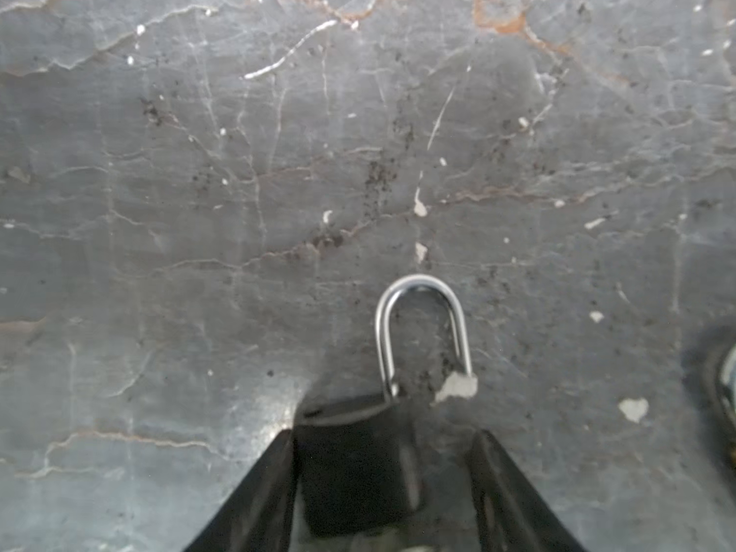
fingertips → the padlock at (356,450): 1.2 cm
